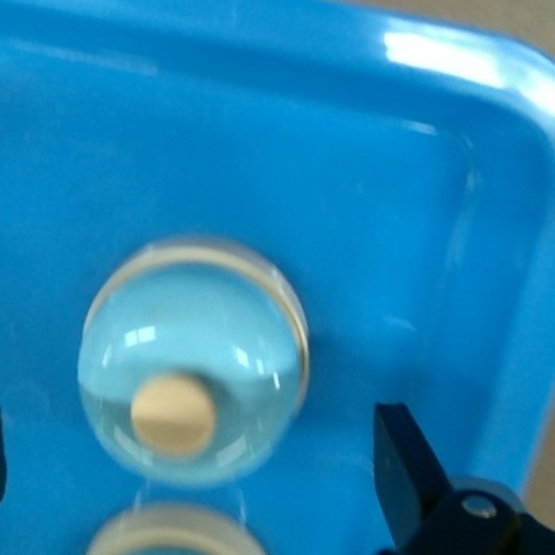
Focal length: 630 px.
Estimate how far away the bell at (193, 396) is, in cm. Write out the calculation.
Physical size ≈ 6.4 cm
Edges: (193, 238), (193, 485)
Apparent size = 485 - 238 = 247 px
Distance from the camera = focal length × physical size / apparent size = 630 × 6.4 / 247 = 16.3 cm
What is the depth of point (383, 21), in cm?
13.9
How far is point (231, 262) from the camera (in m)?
0.171
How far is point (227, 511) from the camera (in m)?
0.197
